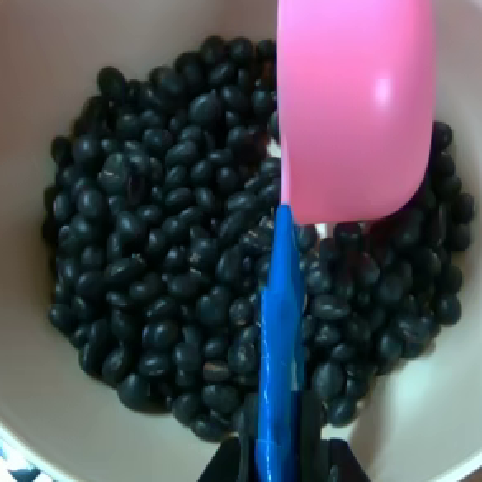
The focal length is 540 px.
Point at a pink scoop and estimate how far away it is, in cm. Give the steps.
Position in the image: (357, 66)
Endpoints: (279, 99), (433, 99)
Apparent span = 433 - 279 = 154 px
Real span ~ 3.3 cm
Distance from the camera = focal length * real span / apparent span = 540 * 3.3 / 154 = 11.6 cm
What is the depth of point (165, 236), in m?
0.161
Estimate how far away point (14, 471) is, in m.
0.191
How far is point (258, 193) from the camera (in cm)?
17.6
